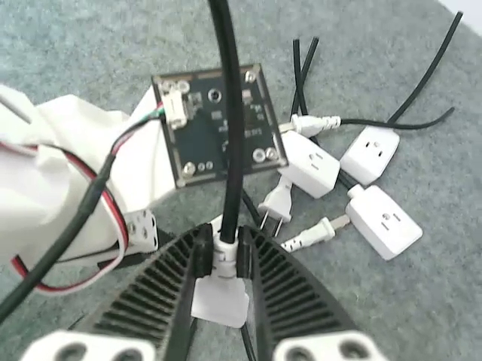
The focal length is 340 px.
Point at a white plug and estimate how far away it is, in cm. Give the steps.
Location: (379, 218)
Edges: (352, 188), (406, 247)
Size in the image = √((406 − 352)² + (247 − 188)²) = 80 px
Actual size ≈ 5.6 cm
Depth = focal length × actual size / size in the image = 340 × 5.6 / 80 = 23.8 cm
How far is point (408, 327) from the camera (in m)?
0.248
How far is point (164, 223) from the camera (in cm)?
24.8
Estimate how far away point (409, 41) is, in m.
0.333
